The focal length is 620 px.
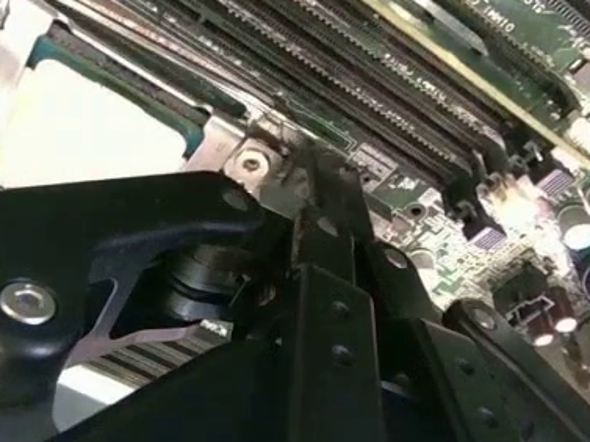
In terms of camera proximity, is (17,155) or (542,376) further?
(17,155)

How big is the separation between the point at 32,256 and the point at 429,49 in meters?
0.10

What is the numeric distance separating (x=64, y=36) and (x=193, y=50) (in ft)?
0.09

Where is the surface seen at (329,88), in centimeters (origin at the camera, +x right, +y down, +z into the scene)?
(0.8, -3.1, 14.4)

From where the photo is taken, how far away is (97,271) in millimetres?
86

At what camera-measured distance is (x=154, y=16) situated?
0.14 metres

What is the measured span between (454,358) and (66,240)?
0.191 ft

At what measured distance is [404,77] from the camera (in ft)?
0.46

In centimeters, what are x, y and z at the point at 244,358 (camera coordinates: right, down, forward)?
(-0.7, 1.8, 8.4)

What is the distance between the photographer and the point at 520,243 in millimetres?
173

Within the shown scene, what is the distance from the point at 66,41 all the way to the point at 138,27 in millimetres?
17

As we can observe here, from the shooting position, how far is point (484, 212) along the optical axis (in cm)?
14.7

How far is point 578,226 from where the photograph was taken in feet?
0.52

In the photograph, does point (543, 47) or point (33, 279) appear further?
point (543, 47)

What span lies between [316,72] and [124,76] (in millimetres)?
44

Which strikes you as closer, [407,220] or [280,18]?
[280,18]

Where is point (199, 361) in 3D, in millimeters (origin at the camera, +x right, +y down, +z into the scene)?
(-12, 18, 80)

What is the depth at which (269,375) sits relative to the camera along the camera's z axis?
3.23 inches

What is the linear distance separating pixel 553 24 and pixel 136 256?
0.10 metres

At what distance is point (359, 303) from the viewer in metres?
0.10

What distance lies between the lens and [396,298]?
0.371 ft

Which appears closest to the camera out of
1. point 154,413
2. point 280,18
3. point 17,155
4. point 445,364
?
point 154,413

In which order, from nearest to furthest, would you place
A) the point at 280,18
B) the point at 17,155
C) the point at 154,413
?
the point at 154,413 → the point at 280,18 → the point at 17,155
